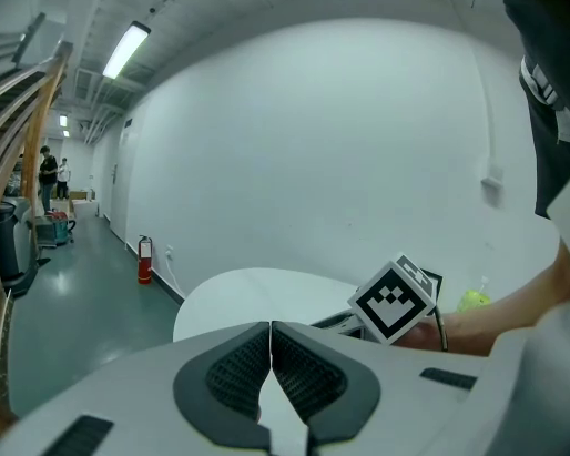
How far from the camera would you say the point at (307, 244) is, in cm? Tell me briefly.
From the viewpoint of this photo, the point at (307, 244) is 74.7 cm away.
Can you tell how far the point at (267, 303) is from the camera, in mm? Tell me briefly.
From where the picture was taken, the point at (267, 303) is about 385 mm away.
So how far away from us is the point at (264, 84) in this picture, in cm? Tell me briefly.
The point at (264, 84) appears at a camera distance of 82.6 cm.
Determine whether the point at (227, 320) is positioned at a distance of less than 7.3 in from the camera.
no
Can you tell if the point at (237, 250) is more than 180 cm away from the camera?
no
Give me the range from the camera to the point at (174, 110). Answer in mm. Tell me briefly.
From where the picture was taken, the point at (174, 110) is about 1220 mm away.
